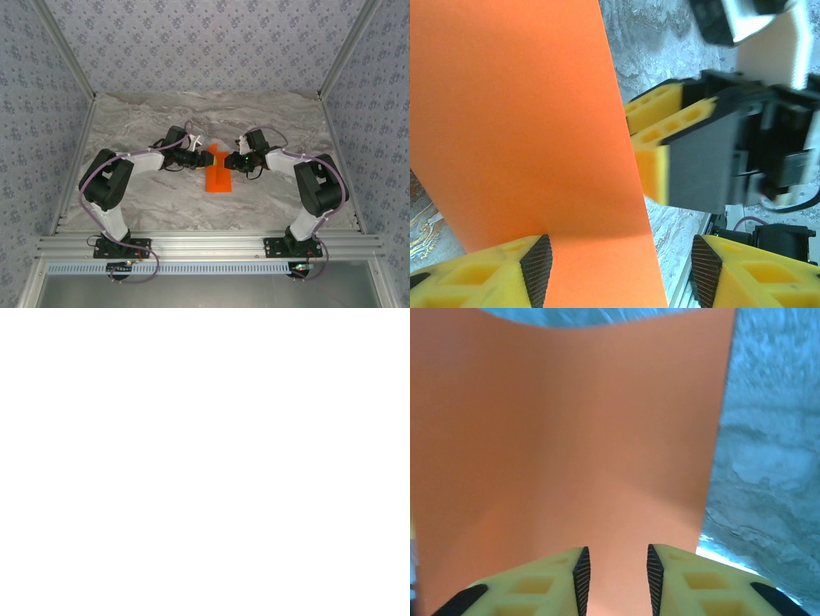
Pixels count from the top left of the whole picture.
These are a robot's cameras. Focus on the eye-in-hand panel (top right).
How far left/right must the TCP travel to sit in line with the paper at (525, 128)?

Approximately 0.030 m left.

